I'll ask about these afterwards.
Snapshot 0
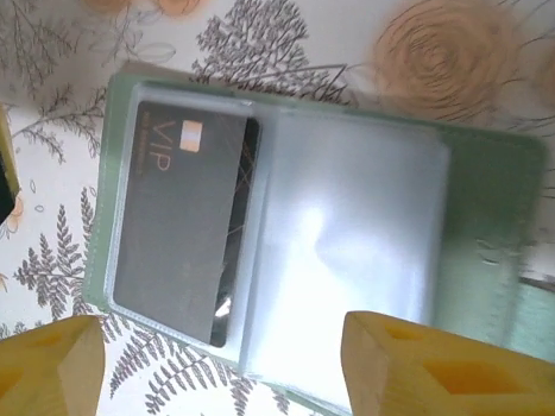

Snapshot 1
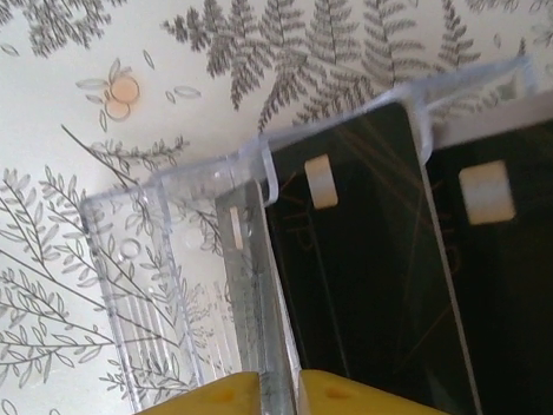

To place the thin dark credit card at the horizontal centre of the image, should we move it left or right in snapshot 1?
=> left
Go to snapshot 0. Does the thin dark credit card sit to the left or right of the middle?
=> left
